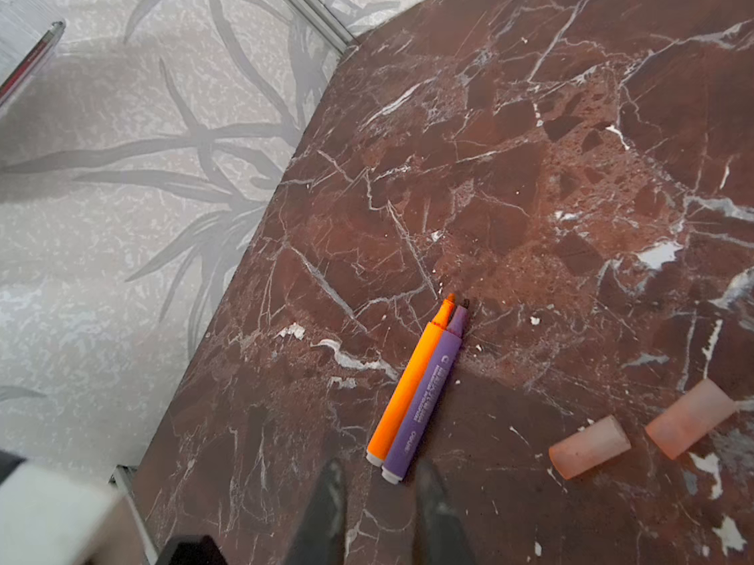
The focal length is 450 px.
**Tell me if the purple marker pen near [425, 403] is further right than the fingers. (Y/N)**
Y

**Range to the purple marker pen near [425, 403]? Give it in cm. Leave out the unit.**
30.3

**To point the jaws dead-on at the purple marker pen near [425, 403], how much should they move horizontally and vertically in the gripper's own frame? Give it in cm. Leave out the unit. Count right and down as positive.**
3.8, 15.0

